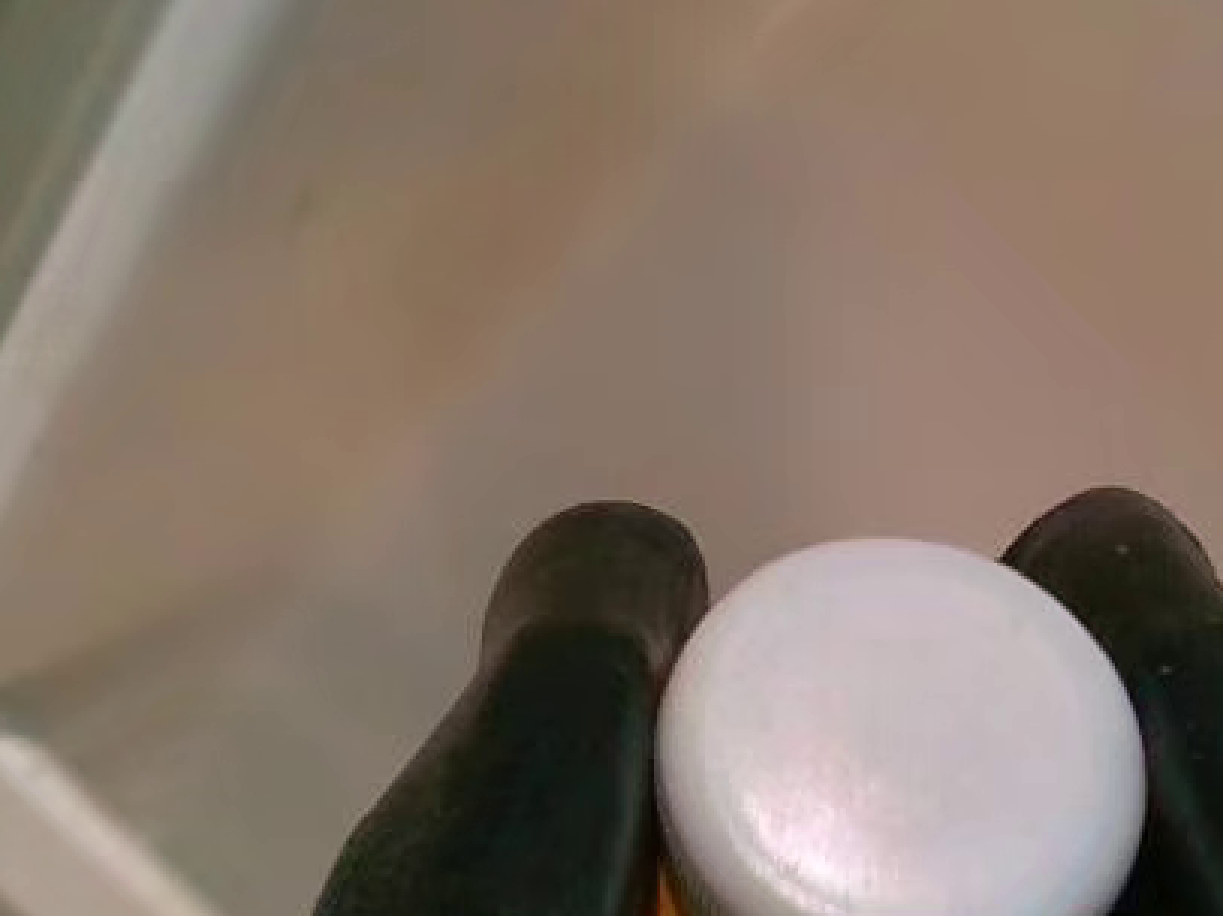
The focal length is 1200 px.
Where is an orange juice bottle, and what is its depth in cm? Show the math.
Pixel: (905, 742)
Edge pixels: (667, 885), (1106, 905)
Span in the image = sqrt((1106 - 667)**2 + (905 - 885)**2) = 439 px
Real span ~ 2.4 cm
Depth = focal length * real span / span in the image = 1200 * 2.4 / 439 = 6.6 cm
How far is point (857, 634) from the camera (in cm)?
7.0
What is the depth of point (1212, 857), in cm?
6.0
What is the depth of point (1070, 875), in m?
0.063
